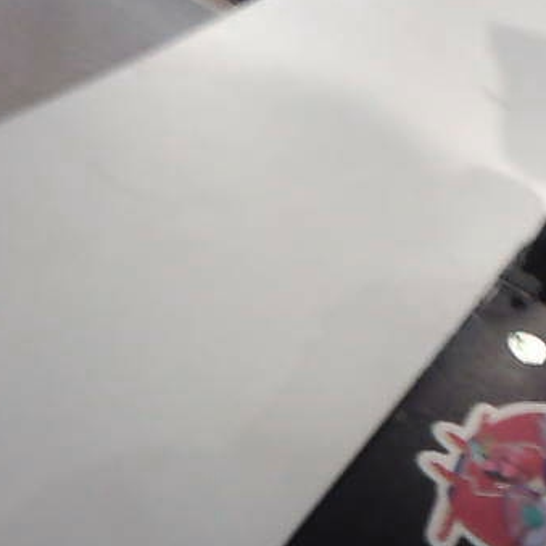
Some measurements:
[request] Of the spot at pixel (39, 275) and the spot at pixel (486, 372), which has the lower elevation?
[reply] the spot at pixel (39, 275)
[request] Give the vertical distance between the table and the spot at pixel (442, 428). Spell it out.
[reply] twenty-eight millimetres
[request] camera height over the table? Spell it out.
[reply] one hundred sixty millimetres
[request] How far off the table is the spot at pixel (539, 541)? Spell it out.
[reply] twenty-nine millimetres
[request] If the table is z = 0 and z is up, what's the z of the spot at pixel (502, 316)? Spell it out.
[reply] twenty-eight millimetres
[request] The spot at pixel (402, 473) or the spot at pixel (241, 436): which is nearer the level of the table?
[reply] the spot at pixel (241, 436)
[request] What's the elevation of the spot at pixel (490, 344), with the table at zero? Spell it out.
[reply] twenty-eight millimetres
